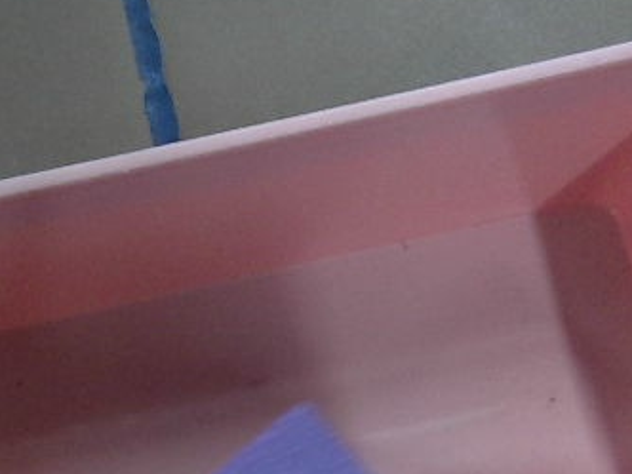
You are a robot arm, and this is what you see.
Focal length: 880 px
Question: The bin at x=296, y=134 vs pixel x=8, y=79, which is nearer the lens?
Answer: The bin at x=296, y=134

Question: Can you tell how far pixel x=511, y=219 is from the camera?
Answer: Around 299 mm

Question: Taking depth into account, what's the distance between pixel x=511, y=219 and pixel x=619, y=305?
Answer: Around 46 mm

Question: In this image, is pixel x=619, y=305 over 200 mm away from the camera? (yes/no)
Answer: Yes

